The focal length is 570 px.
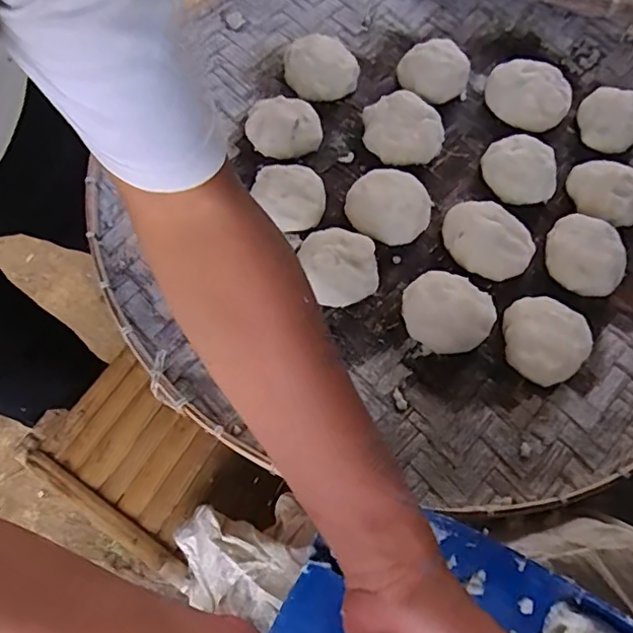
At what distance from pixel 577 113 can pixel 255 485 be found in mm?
599

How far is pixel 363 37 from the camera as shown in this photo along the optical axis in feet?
2.358

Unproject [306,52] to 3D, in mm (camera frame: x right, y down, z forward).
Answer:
(-11, -300, 651)

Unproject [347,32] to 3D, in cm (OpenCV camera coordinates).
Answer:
(3.9, -35.5, 71.8)

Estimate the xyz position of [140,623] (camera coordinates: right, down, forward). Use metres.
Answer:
(-0.094, 0.164, 0.305)

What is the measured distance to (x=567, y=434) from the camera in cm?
53.8

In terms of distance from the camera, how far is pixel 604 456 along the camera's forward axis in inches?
20.93

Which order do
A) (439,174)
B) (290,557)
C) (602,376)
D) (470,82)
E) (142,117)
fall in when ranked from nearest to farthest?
1. (142,117)
2. (290,557)
3. (602,376)
4. (439,174)
5. (470,82)

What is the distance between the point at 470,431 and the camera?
524 mm

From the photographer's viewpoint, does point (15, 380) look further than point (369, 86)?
No

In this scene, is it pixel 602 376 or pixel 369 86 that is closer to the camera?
pixel 602 376

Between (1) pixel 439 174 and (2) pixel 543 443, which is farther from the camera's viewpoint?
(1) pixel 439 174

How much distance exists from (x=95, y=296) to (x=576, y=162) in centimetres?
99.9

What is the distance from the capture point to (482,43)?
2.329ft

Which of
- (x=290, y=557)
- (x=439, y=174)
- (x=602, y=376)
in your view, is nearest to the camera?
(x=290, y=557)

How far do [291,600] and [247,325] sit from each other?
24.7cm

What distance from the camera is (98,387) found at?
0.767 metres

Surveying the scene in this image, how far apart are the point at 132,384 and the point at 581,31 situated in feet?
2.419

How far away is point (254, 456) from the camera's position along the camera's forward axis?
0.507m

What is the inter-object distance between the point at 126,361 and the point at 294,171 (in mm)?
382

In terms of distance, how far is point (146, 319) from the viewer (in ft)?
1.823

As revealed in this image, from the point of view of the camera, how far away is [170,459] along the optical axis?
745 mm

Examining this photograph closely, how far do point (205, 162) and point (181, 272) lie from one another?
7.0 cm
